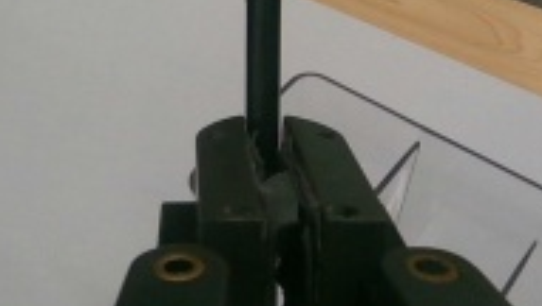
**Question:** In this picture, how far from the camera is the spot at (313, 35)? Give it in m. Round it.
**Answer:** 0.37 metres.

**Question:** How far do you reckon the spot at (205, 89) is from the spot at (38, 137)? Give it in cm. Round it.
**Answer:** 10 centimetres.

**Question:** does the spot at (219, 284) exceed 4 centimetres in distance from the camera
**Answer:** Yes.

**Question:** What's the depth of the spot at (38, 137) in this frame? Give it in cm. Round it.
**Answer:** 32 centimetres.

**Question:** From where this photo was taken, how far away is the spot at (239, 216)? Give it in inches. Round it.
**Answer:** 3 inches.

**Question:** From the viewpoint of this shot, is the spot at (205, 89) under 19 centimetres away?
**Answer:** No.

